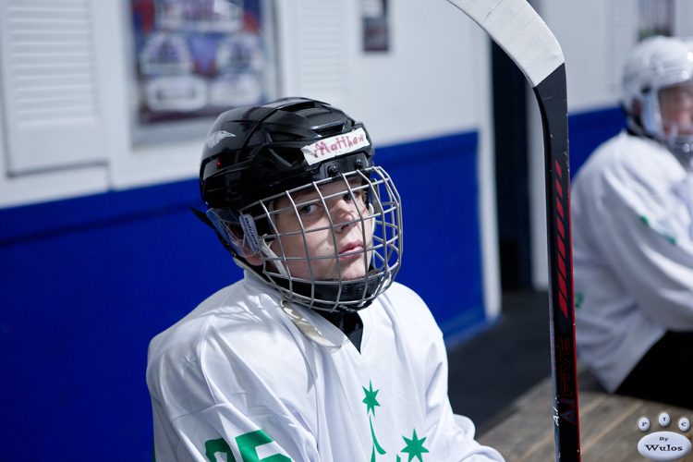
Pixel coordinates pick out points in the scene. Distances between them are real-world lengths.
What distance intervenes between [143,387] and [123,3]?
128 centimetres

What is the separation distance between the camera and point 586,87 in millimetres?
5453

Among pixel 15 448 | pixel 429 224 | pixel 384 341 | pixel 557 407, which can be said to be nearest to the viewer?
pixel 557 407

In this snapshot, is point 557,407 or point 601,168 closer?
point 557,407

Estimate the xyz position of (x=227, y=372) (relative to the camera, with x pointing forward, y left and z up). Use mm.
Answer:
(1222, 184, -220)

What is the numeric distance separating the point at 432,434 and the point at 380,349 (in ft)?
0.65

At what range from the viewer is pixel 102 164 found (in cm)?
255

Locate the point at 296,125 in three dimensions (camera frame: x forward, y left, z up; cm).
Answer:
(130, 8, 17)

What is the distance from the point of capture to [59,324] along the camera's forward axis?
2410 mm

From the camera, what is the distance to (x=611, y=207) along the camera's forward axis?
2.65m

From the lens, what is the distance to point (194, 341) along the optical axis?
1244 mm

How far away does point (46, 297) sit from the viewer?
93.3 inches

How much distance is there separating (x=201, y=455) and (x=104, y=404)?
1508 millimetres

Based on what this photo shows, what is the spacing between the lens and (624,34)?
233 inches

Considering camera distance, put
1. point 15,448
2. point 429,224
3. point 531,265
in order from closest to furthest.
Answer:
point 15,448 < point 429,224 < point 531,265

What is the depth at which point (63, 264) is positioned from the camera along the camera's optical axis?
2412mm

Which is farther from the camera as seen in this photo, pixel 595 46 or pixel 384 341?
pixel 595 46

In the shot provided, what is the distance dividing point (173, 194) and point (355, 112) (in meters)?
1.08

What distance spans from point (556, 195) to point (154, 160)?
6.23 ft

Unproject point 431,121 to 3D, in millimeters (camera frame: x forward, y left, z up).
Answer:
(4020, -431, 558)

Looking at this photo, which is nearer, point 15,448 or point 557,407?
point 557,407

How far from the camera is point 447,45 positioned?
413 centimetres

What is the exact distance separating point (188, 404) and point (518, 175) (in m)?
4.29
